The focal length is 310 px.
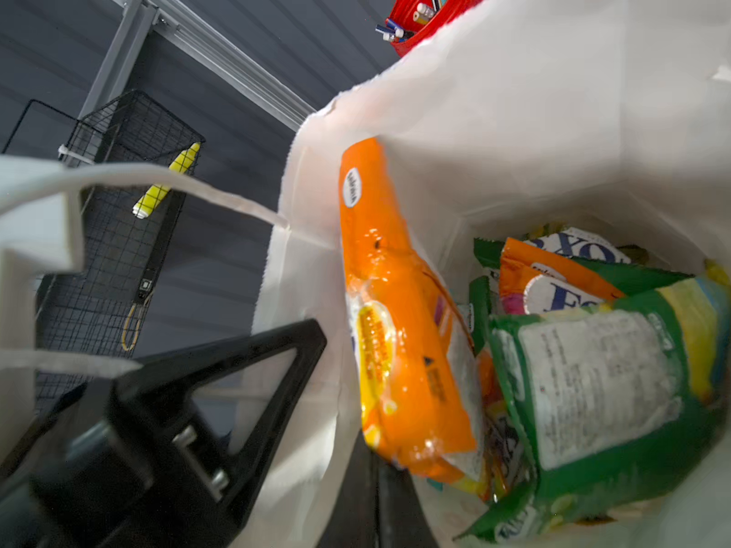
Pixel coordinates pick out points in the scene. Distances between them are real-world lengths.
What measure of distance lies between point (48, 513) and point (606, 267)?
0.241 meters

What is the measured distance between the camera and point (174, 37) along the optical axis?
0.530 meters

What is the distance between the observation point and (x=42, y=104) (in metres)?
0.409

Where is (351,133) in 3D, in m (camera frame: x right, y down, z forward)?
(-0.007, -0.064, 0.148)

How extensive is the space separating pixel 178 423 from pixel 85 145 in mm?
496

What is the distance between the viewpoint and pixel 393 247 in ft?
0.334

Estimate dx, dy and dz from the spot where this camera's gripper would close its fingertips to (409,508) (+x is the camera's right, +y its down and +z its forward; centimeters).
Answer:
(0.6, -0.4, -3.2)

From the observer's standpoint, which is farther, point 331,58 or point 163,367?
point 331,58

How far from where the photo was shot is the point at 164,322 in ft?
1.642

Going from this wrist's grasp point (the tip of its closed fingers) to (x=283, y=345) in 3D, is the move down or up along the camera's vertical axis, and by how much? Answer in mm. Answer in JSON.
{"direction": "up", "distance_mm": 18}

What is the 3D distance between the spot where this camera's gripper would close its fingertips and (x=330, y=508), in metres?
0.091

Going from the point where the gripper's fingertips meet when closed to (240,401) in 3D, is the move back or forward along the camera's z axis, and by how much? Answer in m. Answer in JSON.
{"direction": "forward", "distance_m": 0.041}

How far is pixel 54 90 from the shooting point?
1.401ft

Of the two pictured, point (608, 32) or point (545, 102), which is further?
point (545, 102)

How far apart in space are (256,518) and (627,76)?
21.5 centimetres

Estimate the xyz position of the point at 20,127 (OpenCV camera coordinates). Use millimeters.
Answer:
(-434, -175, 402)

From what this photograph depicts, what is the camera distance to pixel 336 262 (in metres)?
0.168

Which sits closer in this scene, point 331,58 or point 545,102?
point 545,102

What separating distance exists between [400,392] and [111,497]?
7.5 cm

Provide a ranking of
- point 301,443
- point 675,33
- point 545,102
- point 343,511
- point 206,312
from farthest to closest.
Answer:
point 206,312 > point 301,443 > point 545,102 > point 675,33 > point 343,511

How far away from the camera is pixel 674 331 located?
0.130m

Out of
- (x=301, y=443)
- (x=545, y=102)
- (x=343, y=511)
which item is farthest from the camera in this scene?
(x=301, y=443)

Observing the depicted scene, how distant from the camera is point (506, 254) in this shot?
18.6 centimetres

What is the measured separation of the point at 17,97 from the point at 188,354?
0.527 metres

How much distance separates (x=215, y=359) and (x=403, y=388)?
0.080 m

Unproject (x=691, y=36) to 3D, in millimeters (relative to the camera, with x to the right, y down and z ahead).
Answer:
(96, -65, 85)

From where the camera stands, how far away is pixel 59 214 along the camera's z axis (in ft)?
0.318
